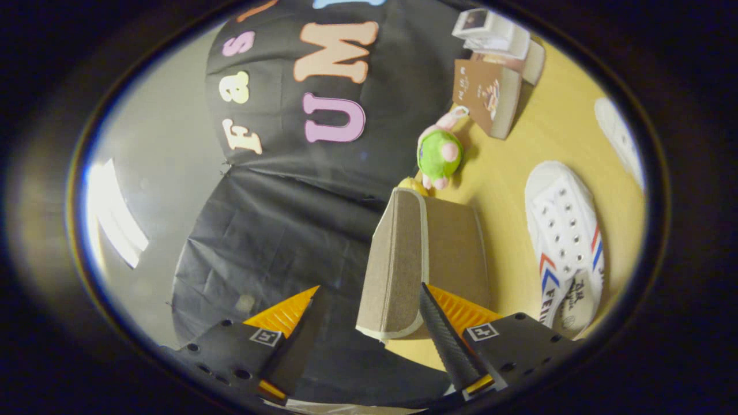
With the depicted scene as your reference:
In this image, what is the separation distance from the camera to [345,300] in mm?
794

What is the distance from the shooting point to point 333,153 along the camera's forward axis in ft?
3.112

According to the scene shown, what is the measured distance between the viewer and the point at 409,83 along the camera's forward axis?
1.832 ft

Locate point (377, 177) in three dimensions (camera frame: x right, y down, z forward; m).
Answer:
(0.021, -0.239, 1.040)

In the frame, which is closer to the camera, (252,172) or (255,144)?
(255,144)

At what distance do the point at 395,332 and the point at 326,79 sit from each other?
92.9cm

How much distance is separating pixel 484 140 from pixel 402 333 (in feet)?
1.388

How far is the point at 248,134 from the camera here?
89.3 centimetres

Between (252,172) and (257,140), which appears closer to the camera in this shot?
(257,140)

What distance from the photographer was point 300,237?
0.943 m

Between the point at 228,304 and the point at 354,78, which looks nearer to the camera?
the point at 354,78

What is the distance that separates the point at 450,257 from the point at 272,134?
3.669 ft

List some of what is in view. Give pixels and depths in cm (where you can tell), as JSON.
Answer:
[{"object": "yellow table", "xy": [507, 173], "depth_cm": 26.1}, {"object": "white canvas shoe", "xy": [562, 231]}]

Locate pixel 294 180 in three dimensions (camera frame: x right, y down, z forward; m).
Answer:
(-0.511, -0.258, 1.130)

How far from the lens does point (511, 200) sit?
0.249 metres

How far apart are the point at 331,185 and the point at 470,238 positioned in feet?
3.189

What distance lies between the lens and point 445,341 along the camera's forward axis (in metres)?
0.071

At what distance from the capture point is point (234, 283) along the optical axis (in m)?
0.725
